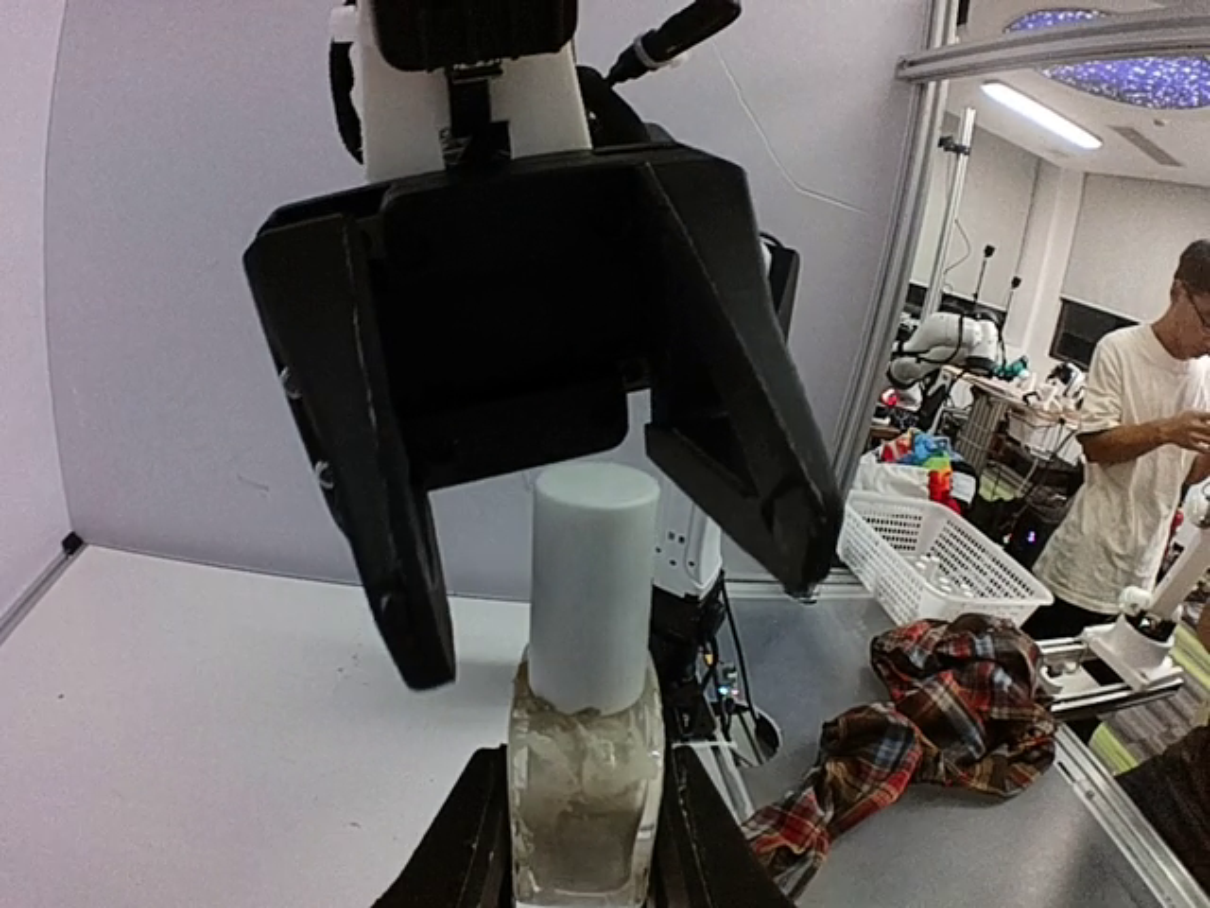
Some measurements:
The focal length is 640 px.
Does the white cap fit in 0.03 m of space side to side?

yes

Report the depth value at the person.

Its depth is about 1.036 m.

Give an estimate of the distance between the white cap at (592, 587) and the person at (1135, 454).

I'd say 1.515 m.

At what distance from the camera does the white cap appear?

Looks like 0.075 m.

